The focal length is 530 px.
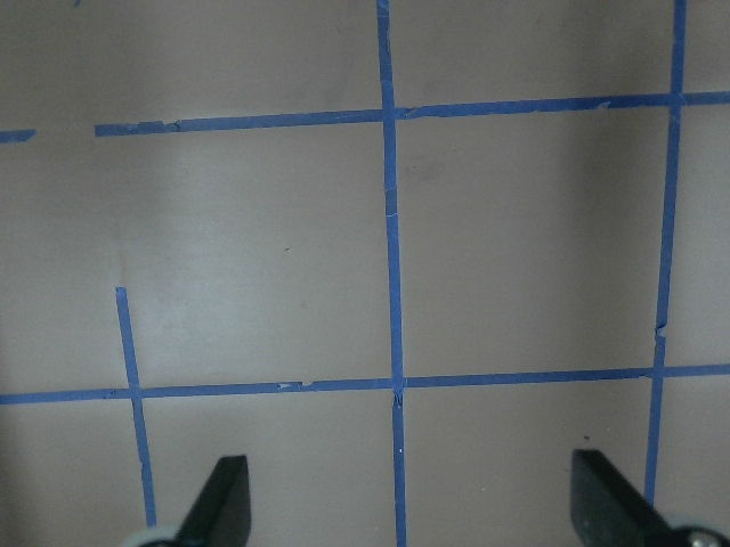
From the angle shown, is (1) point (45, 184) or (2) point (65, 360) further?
(2) point (65, 360)

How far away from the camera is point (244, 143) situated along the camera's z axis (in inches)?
17.73

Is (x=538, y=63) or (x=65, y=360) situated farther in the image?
(x=65, y=360)

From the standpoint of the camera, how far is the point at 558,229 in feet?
1.51

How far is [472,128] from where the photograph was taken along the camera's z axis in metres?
0.45

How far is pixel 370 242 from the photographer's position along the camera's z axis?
466 mm

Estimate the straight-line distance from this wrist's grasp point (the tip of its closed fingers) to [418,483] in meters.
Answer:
0.38

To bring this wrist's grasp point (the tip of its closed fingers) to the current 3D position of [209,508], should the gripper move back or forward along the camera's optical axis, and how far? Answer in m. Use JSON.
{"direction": "back", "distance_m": 0.043}

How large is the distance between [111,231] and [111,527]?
11.74 inches

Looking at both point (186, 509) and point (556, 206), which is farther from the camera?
point (186, 509)

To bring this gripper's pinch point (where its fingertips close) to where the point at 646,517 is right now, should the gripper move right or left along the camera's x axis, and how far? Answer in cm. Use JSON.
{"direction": "right", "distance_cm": 4.7}

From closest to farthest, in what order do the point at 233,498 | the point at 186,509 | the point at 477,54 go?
the point at 233,498, the point at 477,54, the point at 186,509

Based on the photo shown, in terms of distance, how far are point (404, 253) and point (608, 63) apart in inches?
8.99

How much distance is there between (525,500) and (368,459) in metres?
0.16

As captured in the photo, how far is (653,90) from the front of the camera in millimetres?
436

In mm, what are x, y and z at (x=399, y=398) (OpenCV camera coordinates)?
(30, 116, 495)

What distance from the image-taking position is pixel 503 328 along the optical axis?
480 millimetres

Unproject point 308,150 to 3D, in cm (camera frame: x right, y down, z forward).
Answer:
(-5.0, -10.4, 45.1)

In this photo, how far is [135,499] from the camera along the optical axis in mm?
521

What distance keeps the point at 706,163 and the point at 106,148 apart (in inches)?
20.08

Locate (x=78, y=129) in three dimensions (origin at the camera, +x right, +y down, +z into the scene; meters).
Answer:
(-0.246, -0.123, 0.450)

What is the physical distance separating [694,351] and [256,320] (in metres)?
0.40

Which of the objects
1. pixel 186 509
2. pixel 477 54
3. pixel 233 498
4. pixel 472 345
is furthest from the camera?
pixel 186 509

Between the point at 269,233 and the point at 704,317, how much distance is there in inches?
15.57

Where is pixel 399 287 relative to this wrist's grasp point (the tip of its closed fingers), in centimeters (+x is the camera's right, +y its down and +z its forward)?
(1.7, -4.5, 31.4)

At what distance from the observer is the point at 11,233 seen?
0.47 meters

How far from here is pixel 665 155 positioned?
0.45m
